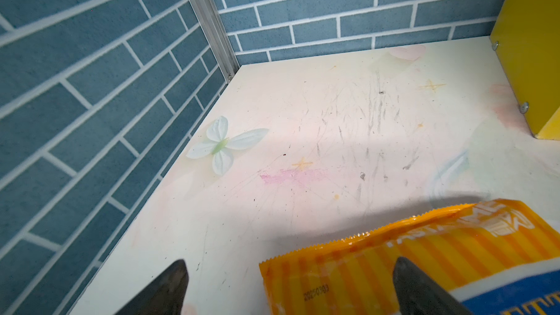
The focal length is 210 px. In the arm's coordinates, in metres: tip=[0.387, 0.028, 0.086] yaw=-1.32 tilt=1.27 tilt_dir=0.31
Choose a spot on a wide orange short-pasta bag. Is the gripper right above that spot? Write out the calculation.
Wide orange short-pasta bag: at (489, 251)
Spot straight below the gripper: (299, 292)
Offset right in the image ≈ 0.105 m
Offset up in the image ≈ 0.011 m
Image right, in the arm's axes = (cos(yaw), sin(yaw)) = (cos(-1.32), sin(-1.32)) = (0.248, -0.969)
Image up, in the arm's axes = (-sin(yaw), cos(yaw)) = (0.969, 0.248)
Move = offset right × image right + offset up × image up = 0.105 × (0.248, -0.969) + 0.011 × (0.969, 0.248) = (0.037, -0.099) m
Target = tip + move = (0.387, 0.028) + (0.037, -0.099) = (0.424, -0.071) m
Distance to move = √(0.037² + (-0.099)²) = 0.106 m
Lined up (within 0.02 m)? 0.106 ≥ 0.02, so no
